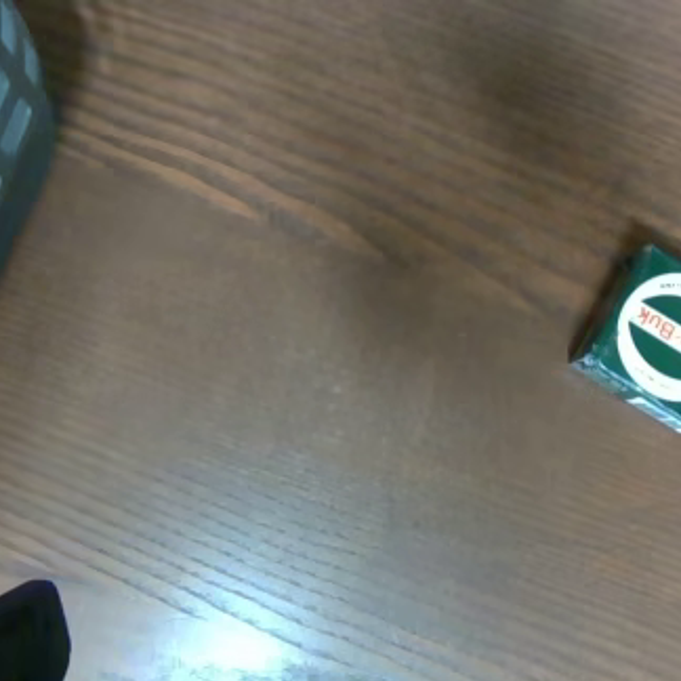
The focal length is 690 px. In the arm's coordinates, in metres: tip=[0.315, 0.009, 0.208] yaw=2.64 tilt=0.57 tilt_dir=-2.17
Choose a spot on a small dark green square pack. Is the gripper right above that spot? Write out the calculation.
Small dark green square pack: pixel (665, 347)
Going straight down, the gripper lands at: (354, 504)
Error right in the image ≈ 0.134 m
Error up in the image ≈ 0.070 m
Image right, in the arm's axes = (cos(yaw), sin(yaw)) = (cos(2.64), sin(2.64)) = (-0.877, 0.481)
Image up, in the arm's axes = (-sin(yaw), cos(yaw)) = (-0.481, -0.877)
Move = error right × image right + error up × image up = 0.134 × (-0.877, 0.481) + 0.070 × (-0.481, -0.877) = (-0.151, 0.003) m
Goal = tip + move = (0.315, 0.009) + (-0.151, 0.003) = (0.164, 0.012) m
Distance to move = √((-0.151)² + 0.003²) = 0.151 m
Lined up (within 0.02 m)? 0.151 ≥ 0.02, so no
